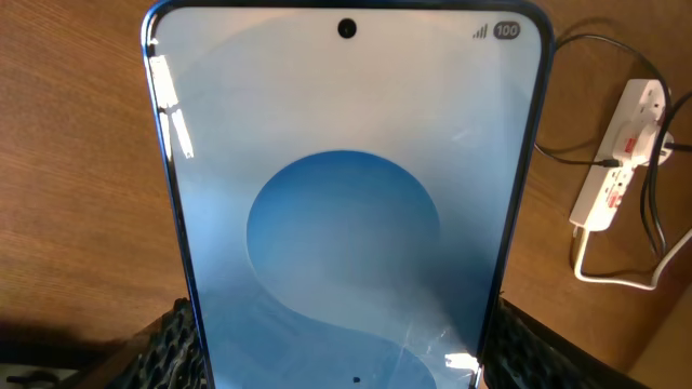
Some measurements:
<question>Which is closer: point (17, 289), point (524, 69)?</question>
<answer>point (524, 69)</answer>
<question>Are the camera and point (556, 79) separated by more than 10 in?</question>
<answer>yes</answer>
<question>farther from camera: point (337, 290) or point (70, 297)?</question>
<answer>point (70, 297)</answer>
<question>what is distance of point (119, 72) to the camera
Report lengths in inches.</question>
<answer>approximately 10.3 in</answer>
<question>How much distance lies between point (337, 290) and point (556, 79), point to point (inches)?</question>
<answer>approximately 17.4 in</answer>
